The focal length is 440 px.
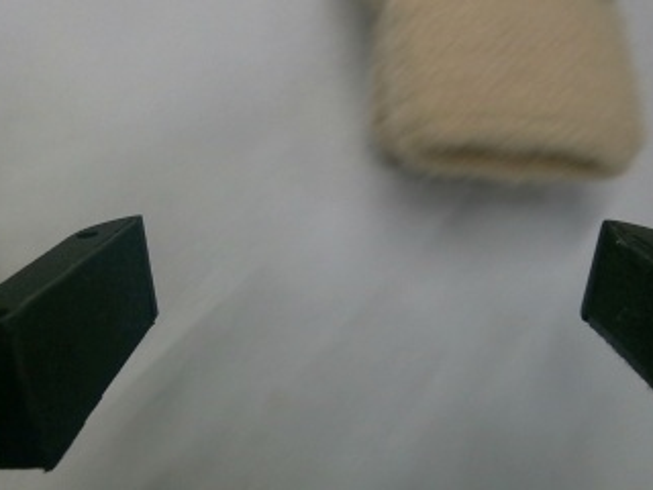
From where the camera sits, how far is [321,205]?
141mm

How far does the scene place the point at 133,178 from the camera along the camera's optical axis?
0.464 feet

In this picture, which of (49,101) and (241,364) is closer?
(241,364)

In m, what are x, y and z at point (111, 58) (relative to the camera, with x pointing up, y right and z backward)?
(0.067, -0.077, -0.160)

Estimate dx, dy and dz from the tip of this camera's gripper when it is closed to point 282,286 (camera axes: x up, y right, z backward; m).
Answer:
(-0.010, -0.026, -0.018)

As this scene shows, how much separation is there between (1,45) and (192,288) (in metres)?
0.12

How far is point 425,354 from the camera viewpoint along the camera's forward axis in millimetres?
124

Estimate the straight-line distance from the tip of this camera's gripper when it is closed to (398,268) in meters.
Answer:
0.03

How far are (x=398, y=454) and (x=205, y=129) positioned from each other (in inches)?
4.57

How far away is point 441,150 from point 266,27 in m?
0.09

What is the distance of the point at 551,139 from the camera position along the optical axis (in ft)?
0.38

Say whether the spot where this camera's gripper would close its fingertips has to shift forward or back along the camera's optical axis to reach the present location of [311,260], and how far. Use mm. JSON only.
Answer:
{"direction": "forward", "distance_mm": 22}

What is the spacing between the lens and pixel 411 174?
0.15m

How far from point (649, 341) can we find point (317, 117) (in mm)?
119

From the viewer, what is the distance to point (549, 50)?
0.12m

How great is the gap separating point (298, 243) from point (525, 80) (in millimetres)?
79

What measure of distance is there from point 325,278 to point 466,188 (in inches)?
2.25

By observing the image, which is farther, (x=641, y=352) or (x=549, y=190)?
(x=549, y=190)

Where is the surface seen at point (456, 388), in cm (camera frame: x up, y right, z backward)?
(-3.9, 3.6, -12.0)

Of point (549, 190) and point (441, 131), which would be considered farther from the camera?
point (549, 190)

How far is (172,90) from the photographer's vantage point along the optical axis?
6.12 inches

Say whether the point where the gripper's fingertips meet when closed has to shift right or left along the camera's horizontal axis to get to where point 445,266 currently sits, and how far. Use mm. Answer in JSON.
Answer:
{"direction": "right", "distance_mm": 23}

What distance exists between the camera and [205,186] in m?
0.14

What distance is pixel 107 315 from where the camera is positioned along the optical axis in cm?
7.3

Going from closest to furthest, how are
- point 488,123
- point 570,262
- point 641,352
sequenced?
point 641,352 → point 488,123 → point 570,262

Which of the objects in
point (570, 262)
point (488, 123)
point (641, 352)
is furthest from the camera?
point (570, 262)

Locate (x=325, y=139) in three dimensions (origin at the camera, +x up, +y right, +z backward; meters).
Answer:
(0.036, 0.000, -0.151)
